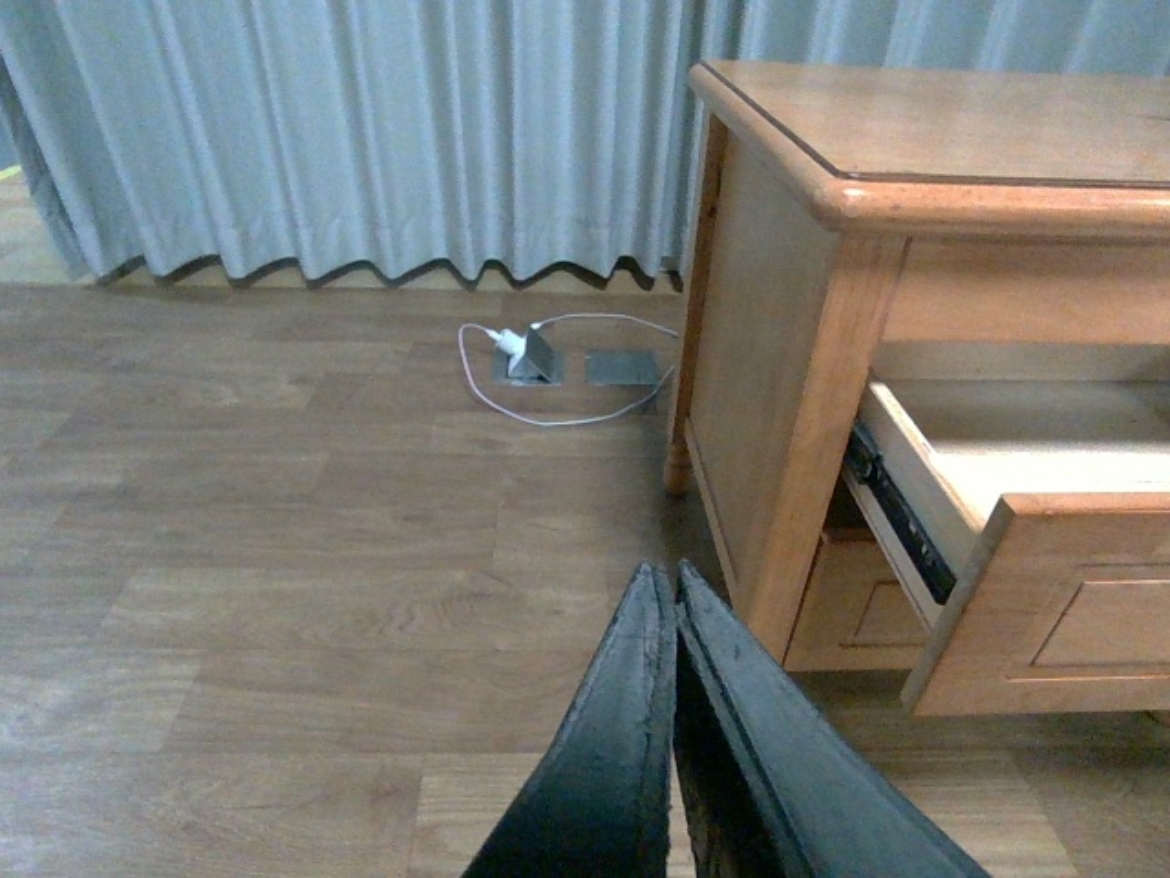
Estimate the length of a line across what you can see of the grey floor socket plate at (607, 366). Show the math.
Real size: about 11.9 cm
Edges: (587, 368), (657, 368)
Size in the image = 657 - 587 = 70 px
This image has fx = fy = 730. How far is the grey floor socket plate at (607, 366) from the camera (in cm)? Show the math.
Depth = focal length * real size / size in the image = 730 * 11.9 / 70 = 124.1 cm
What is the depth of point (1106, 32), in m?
1.245
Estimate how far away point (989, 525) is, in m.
0.312
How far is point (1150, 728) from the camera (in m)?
0.694
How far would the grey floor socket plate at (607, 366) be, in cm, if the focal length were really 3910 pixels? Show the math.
Depth = focal length * real size / size in the image = 3910 * 11.9 / 70 = 664.7 cm
